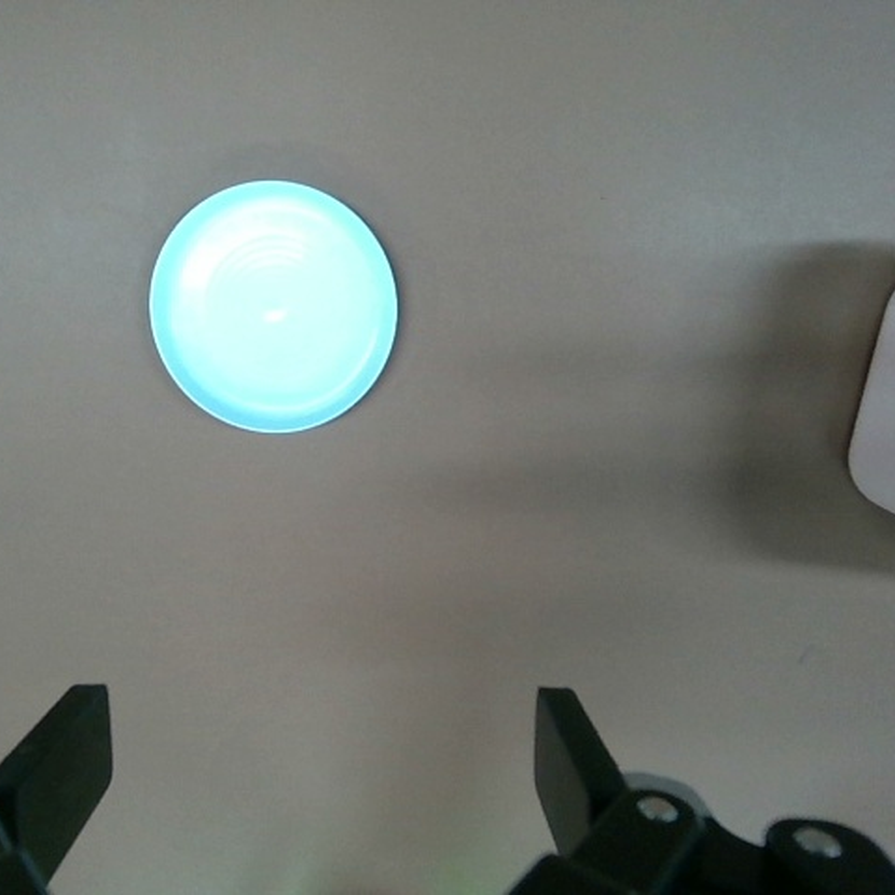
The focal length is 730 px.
- how to center the jaws on the blue plate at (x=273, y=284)? left or right, up or down, how much
- The offset is 6.2 cm to the left and 15.8 cm up.
- Along the viewing direction, how far away is the blue plate?
- The depth is 55.0 cm.
